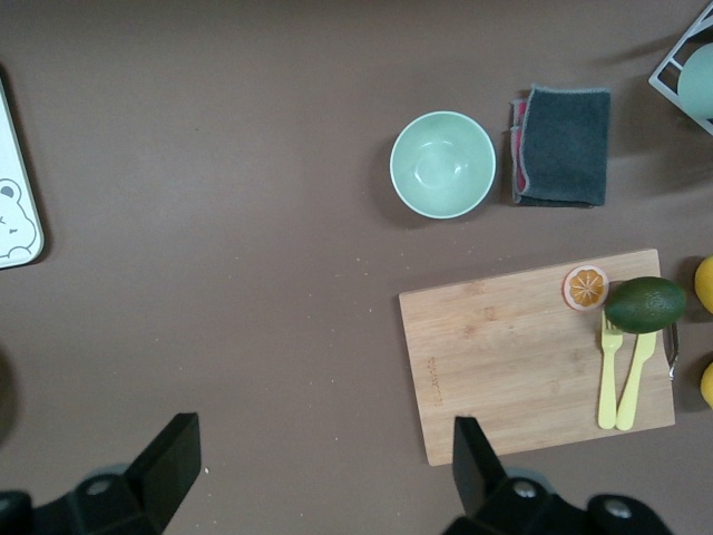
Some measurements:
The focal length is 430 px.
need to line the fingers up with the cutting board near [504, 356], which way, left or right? right
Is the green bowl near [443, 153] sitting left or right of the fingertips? right
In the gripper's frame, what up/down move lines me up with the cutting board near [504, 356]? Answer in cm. down by 9.6
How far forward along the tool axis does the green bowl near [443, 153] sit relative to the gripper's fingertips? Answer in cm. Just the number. 38.0
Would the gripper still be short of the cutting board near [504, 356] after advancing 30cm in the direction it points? yes
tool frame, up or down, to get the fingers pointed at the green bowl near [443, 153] up
